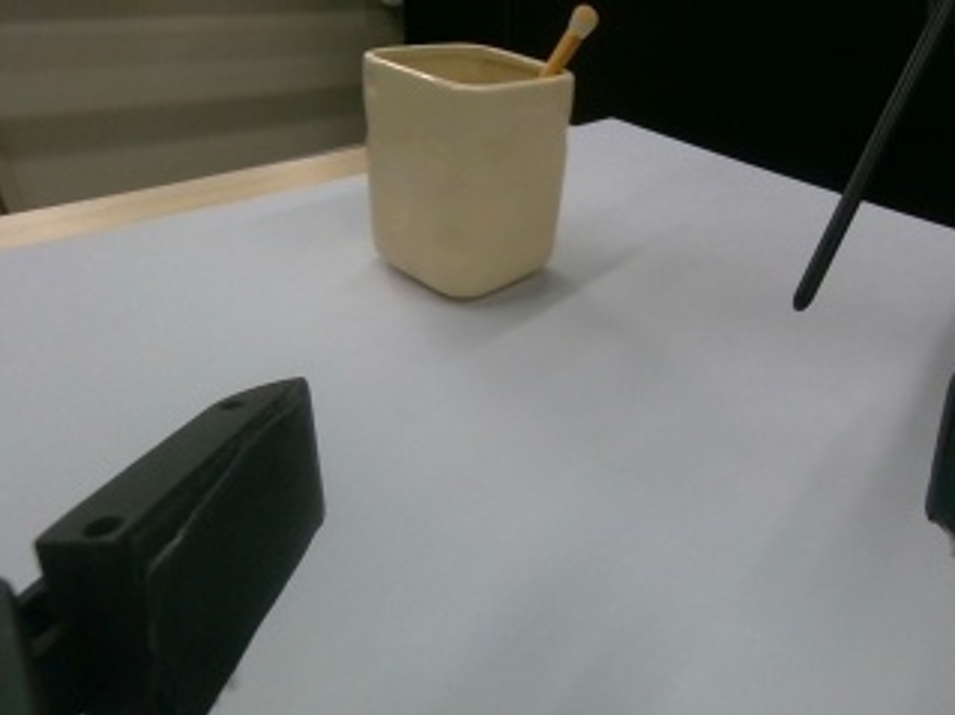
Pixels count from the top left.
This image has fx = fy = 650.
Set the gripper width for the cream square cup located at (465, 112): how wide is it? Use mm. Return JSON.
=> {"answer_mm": 99}
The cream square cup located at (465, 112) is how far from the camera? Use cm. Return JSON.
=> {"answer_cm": 28}
